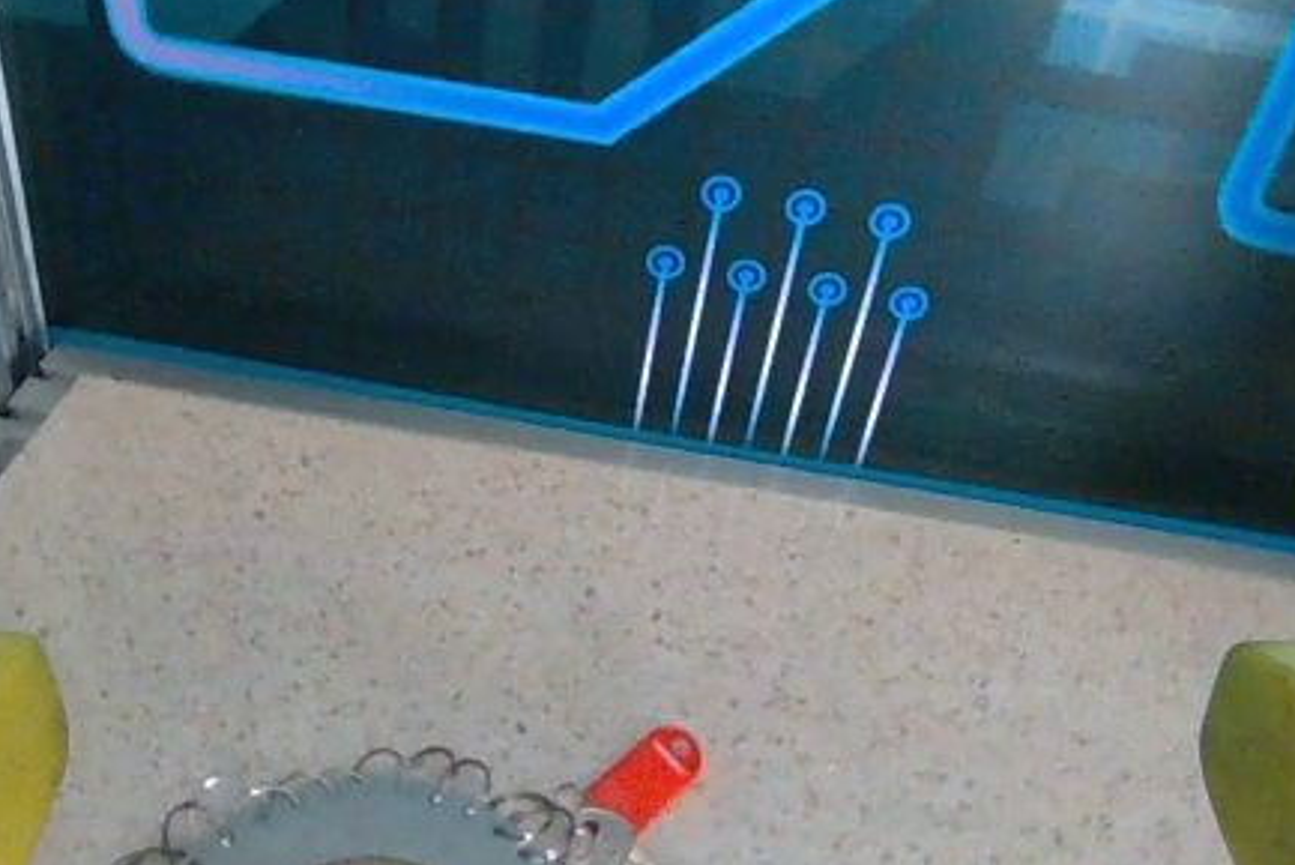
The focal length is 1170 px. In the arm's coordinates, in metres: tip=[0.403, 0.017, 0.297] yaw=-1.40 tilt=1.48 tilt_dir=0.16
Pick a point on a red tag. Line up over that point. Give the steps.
Red tag: at (650, 779)
Where the gripper would land: below the image
Error right in the image ≈ 0.048 m
Error up in the image ≈ 0.186 m
Image right, in the arm's axes = (cos(yaw), sin(yaw)) = (cos(-1.40), sin(-1.40)) = (0.170, -0.985)
Image up, in the arm's axes = (-sin(yaw), cos(yaw)) = (0.985, 0.170)
Move = error right · image right + error up · image up = 0.048 · (0.170, -0.985) + 0.186 · (0.985, 0.170) = (0.191, -0.016) m
New position = tip + move = (0.403, 0.017) + (0.191, -0.016) = (0.594, 0.001) m
Length of the move = √(0.191² + (-0.016)²) = 0.192 m
Already lined up (within 0.02 m)? 0.192 ≥ 0.02, so no
